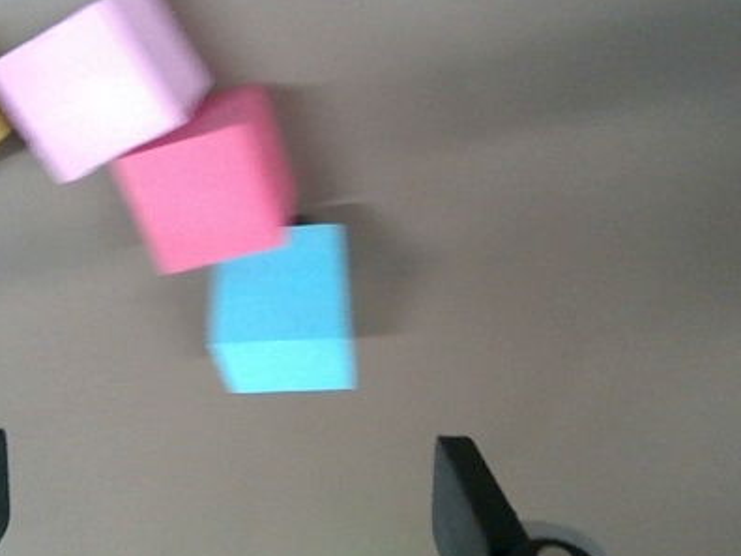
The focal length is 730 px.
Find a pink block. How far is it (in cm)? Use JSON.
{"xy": [115, 77], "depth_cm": 30.0}
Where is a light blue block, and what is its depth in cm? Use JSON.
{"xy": [281, 322], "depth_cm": 32.8}
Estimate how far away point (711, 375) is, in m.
0.41
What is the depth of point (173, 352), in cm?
42.9
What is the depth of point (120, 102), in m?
0.30
